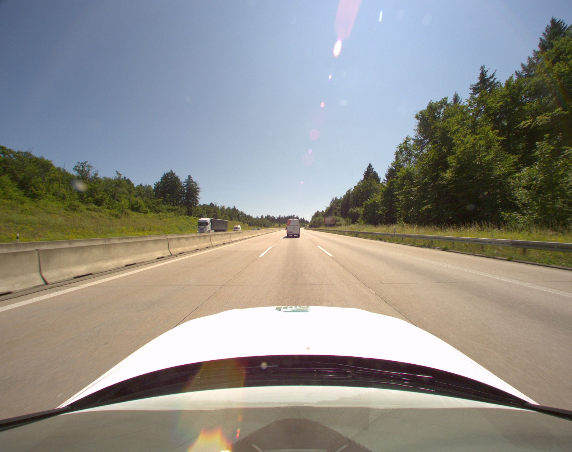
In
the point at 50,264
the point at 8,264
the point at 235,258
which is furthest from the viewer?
the point at 235,258

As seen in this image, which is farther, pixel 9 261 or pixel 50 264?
pixel 50 264

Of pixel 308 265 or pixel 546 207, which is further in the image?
pixel 546 207

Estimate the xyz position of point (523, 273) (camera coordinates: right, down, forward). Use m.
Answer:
(7.00, 1.43, 6.40)

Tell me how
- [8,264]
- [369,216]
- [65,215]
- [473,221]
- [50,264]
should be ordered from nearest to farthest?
[8,264] → [50,264] → [473,221] → [65,215] → [369,216]

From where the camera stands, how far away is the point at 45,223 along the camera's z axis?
29378 mm

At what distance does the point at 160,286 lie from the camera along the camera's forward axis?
548 centimetres

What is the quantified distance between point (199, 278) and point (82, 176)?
101227mm

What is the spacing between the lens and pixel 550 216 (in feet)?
38.5

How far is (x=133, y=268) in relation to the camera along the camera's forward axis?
8080mm

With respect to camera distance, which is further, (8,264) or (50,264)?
(50,264)

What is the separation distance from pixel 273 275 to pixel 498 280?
20.0 feet

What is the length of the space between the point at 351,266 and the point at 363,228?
26.3 metres

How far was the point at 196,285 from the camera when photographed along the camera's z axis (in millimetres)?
5630

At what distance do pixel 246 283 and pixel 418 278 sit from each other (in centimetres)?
478

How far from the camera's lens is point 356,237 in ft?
88.2

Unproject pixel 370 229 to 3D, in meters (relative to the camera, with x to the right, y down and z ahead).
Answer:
(11.01, 0.63, 29.14)

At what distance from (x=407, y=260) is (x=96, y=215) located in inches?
2017

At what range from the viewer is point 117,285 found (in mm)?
5646

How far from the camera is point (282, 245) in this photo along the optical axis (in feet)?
56.6

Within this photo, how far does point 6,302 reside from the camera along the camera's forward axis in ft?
14.7

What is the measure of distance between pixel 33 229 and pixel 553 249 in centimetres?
4573

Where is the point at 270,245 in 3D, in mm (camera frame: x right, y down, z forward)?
(-1619, 1693, 17266)
